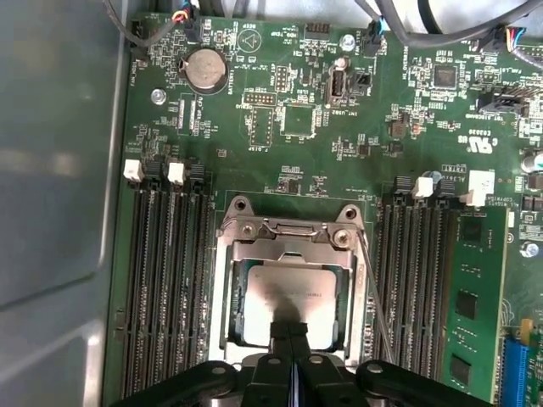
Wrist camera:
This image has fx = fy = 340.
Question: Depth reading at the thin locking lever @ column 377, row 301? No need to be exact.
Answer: about 17 centimetres

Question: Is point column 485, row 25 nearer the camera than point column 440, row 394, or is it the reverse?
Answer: point column 440, row 394

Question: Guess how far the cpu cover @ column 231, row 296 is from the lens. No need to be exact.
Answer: about 17 centimetres

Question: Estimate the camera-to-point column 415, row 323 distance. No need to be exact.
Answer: about 17 centimetres

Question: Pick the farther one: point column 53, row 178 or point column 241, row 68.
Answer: point column 241, row 68

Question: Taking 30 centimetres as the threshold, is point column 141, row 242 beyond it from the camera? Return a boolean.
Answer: false

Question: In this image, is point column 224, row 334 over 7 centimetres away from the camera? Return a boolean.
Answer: true

